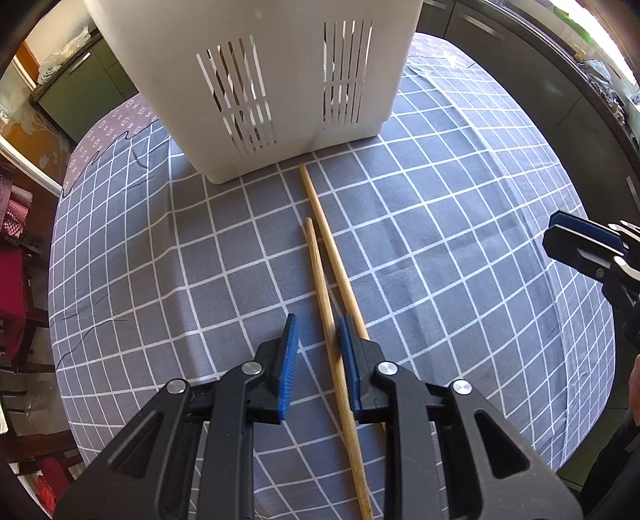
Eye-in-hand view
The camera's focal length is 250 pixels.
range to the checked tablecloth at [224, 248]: 14cm
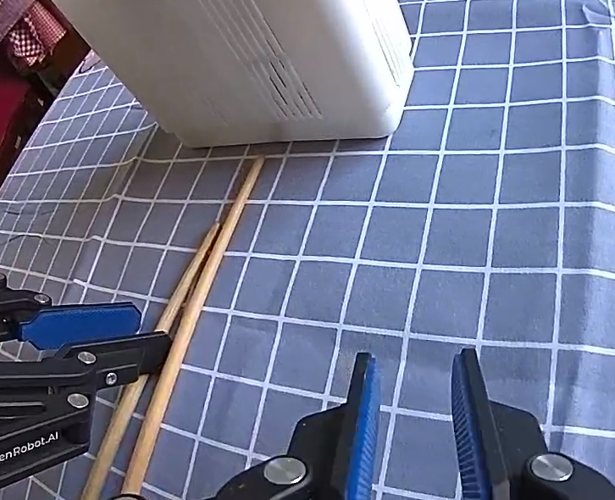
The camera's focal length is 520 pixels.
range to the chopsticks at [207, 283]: 23cm
